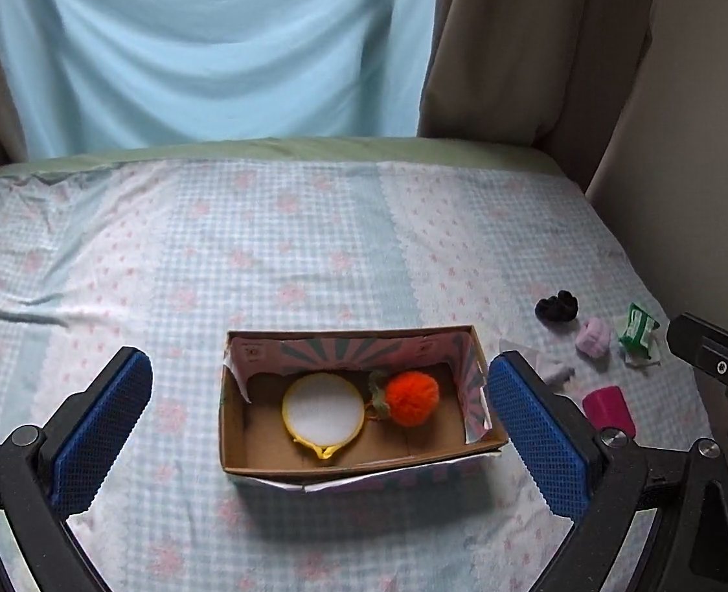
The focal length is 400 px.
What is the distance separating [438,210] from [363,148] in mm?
250

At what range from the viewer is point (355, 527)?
43.2cm

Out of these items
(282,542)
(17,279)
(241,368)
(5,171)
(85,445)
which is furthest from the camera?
(5,171)

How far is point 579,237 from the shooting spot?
0.782 meters

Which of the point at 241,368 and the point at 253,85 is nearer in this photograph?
the point at 241,368

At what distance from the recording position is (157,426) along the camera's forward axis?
0.465 meters

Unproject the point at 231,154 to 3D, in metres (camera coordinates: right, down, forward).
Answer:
(-0.290, -0.308, 0.804)

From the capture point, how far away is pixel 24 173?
0.695 metres

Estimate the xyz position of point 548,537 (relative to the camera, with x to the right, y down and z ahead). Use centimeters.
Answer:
(25.6, 33.6, 43.0)

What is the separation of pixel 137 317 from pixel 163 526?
0.326 meters

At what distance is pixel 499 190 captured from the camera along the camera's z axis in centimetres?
83.8

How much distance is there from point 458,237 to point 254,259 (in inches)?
14.82

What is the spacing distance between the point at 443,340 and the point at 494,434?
0.480 ft

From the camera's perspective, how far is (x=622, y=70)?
75.8 cm

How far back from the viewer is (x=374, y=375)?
1.672 feet

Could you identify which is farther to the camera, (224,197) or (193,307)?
(224,197)

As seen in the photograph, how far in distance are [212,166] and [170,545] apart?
2.341 ft

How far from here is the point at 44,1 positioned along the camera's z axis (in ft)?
1.843

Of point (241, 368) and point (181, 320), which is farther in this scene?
point (181, 320)

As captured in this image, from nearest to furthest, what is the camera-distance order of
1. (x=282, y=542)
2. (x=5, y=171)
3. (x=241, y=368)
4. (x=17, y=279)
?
(x=282, y=542), (x=241, y=368), (x=17, y=279), (x=5, y=171)

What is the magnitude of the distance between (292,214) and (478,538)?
2.031ft

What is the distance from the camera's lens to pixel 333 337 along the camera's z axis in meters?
0.486

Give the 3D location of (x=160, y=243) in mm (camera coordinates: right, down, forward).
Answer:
(-362, -86, 643)
